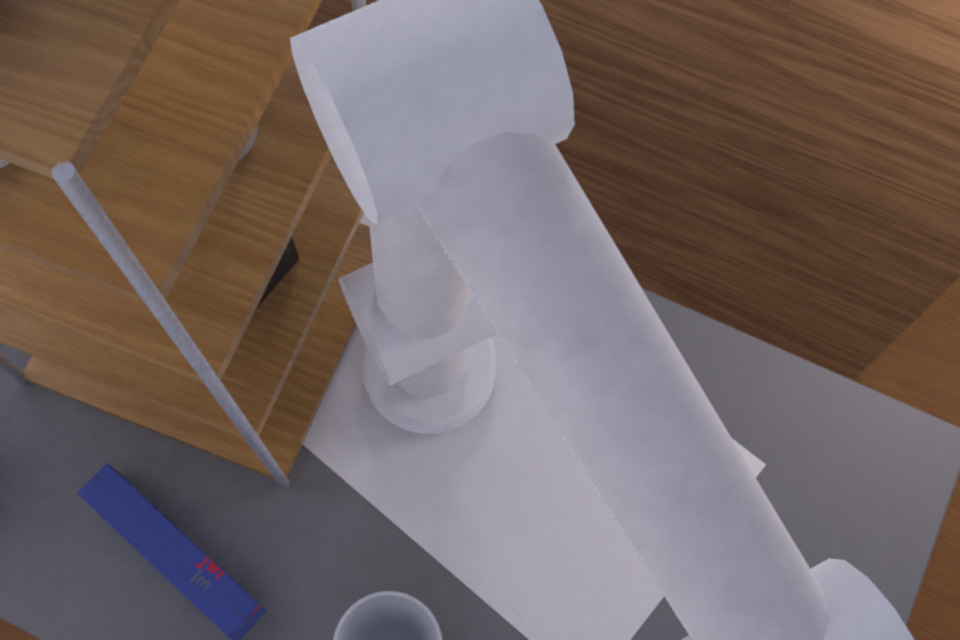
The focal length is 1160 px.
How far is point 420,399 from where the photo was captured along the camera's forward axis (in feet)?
3.478

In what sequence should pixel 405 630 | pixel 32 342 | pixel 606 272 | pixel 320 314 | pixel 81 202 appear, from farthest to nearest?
pixel 320 314
pixel 405 630
pixel 32 342
pixel 606 272
pixel 81 202

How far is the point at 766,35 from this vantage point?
4.050ft

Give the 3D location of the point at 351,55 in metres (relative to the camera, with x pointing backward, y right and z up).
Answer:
(-0.508, -0.056, 0.116)

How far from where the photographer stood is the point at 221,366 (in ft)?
2.557

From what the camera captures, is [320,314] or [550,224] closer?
[550,224]

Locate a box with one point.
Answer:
[172, 552]

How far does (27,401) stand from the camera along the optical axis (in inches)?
43.07

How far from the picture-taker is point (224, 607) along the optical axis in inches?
38.80

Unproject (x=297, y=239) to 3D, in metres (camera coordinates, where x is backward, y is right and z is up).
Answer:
(-0.974, -0.153, 0.067)

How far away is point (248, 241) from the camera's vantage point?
0.809 metres

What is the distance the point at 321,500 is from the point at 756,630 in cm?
55.9

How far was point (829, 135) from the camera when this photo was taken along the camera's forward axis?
4.393 ft

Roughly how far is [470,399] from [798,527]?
0.320m

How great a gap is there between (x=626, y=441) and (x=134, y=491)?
600mm

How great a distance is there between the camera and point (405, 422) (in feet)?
3.466

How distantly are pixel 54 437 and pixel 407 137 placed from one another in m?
0.703

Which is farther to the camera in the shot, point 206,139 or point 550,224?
point 206,139
